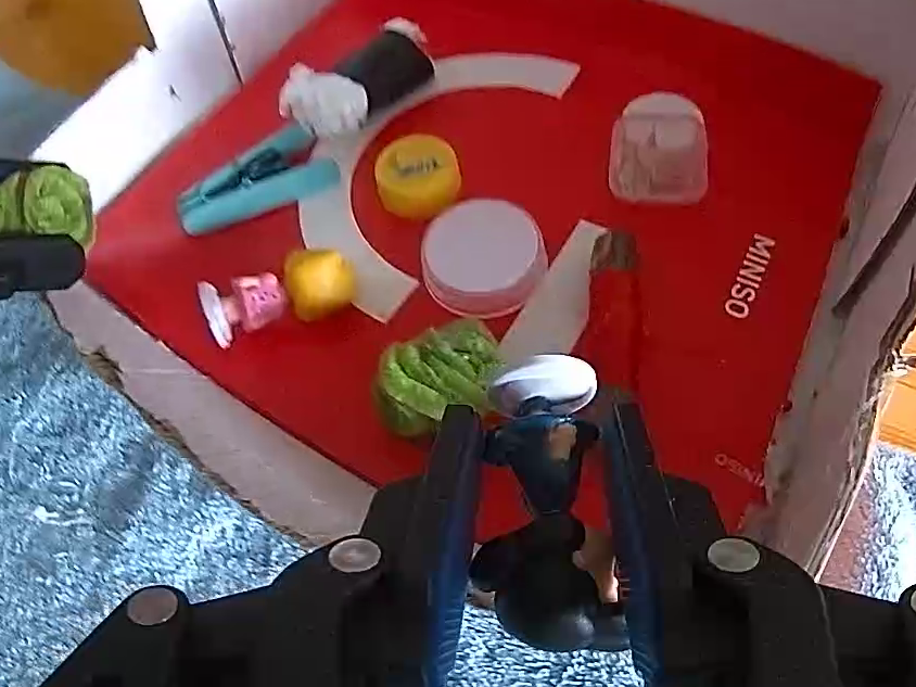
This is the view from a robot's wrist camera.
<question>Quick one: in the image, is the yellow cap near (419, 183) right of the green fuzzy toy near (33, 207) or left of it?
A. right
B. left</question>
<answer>A</answer>
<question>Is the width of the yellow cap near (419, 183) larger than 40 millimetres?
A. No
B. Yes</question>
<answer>A</answer>
